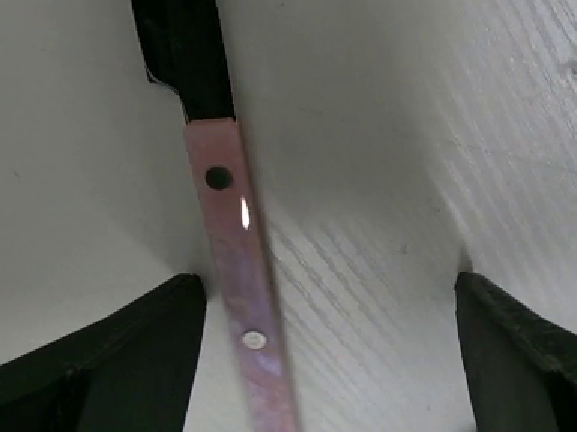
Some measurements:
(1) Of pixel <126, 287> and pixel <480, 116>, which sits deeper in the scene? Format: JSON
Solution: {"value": "pixel <126, 287>"}
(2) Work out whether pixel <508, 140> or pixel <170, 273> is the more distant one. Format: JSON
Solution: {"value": "pixel <170, 273>"}
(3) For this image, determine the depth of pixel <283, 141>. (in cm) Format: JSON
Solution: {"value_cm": 13.0}
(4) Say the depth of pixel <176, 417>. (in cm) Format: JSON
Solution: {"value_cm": 12.7}
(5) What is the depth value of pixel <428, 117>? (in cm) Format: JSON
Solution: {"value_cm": 12.3}
